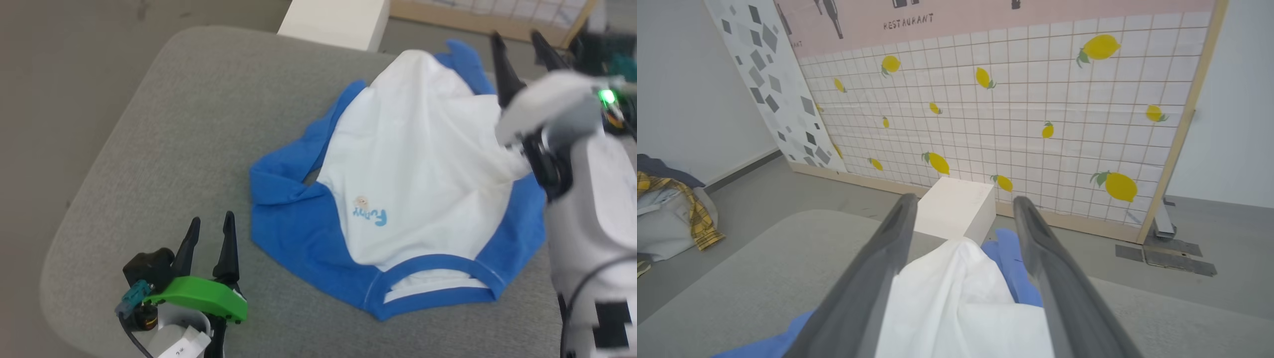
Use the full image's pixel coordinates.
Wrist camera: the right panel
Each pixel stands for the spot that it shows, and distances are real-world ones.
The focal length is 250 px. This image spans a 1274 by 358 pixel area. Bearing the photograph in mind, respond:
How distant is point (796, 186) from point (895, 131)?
796mm

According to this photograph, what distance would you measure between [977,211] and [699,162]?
1.688 meters

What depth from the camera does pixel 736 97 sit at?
4.694ft

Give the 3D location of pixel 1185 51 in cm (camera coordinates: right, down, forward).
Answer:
(43.0, -24.0, 44.2)

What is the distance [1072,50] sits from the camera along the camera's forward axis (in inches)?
20.68

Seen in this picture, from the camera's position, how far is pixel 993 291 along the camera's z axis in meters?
0.277

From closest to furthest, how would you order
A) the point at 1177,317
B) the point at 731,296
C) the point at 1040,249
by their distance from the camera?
1. the point at 1040,249
2. the point at 1177,317
3. the point at 731,296

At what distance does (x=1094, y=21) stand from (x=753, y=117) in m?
1.903

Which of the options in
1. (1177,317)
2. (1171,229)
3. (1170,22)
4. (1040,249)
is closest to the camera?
(1040,249)

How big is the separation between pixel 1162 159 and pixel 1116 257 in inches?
11.61

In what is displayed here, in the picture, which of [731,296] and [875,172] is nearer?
[731,296]

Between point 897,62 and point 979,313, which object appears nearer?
point 979,313

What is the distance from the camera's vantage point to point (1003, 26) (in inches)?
22.12

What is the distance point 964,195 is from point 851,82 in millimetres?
561

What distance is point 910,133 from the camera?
0.870 metres

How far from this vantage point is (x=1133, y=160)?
588mm

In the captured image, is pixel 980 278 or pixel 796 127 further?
pixel 796 127

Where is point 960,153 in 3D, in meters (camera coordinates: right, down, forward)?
(0.010, -0.084, 0.820)

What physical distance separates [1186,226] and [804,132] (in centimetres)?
152.5

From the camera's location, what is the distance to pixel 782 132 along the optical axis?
1.245 m

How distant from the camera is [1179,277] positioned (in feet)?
1.972

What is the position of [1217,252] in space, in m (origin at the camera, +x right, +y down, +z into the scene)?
(0.707, 0.200, 0.638)

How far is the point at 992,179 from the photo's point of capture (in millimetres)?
814
